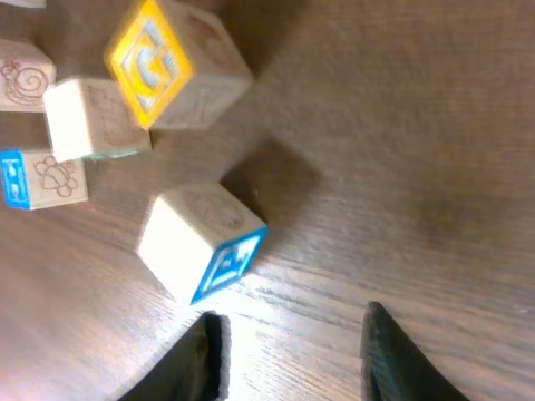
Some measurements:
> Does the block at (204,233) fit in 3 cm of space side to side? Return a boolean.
false
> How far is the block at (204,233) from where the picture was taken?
roughly 119 mm
